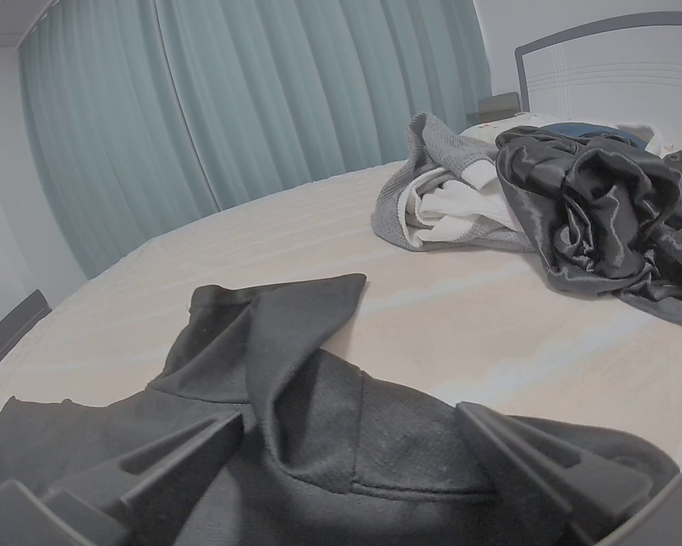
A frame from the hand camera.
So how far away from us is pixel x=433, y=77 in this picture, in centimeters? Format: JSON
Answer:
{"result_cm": 108.5}
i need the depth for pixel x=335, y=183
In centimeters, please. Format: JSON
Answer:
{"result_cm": 77.7}
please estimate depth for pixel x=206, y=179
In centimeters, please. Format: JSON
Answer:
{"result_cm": 130.1}
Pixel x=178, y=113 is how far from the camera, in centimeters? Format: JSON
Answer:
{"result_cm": 110.3}
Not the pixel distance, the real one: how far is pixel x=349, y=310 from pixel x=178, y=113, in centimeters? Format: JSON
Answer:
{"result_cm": 164.2}
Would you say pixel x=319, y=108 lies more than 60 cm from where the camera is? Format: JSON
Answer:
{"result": true}
